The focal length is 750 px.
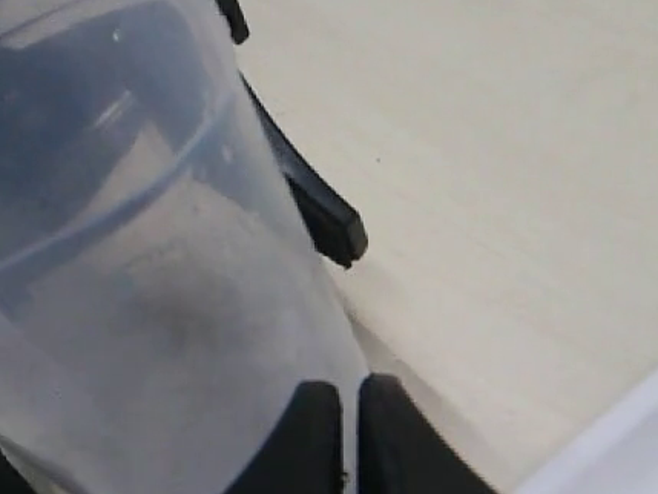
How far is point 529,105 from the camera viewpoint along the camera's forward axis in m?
0.285

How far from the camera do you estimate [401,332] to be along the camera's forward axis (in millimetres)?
230

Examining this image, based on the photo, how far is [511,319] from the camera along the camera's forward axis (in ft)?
0.728

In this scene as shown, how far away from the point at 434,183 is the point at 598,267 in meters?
0.068

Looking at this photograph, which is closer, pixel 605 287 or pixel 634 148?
pixel 605 287

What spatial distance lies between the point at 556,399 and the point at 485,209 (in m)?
0.076

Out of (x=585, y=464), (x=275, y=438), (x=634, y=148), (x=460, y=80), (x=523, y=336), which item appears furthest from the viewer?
(x=460, y=80)

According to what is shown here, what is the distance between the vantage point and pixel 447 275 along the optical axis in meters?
0.240

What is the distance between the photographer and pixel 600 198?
243mm

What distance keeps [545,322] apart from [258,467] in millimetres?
149

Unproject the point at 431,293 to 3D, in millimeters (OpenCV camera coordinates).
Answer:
(32, 15, 237)

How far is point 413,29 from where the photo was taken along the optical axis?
1.129ft

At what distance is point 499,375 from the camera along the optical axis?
0.210m

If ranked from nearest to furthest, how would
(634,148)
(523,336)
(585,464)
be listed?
(585,464) → (523,336) → (634,148)

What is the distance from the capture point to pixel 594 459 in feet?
0.587

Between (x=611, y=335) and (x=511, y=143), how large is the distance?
3.54 inches

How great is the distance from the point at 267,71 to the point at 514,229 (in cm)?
16.3

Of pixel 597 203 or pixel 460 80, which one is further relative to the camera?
pixel 460 80

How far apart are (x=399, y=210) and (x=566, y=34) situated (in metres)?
0.109

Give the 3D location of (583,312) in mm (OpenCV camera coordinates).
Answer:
(72, 19, 216)

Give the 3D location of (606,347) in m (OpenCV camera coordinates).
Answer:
(0.075, 0.027, 0.207)

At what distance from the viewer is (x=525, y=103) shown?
28.7cm

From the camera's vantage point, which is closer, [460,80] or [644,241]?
[644,241]
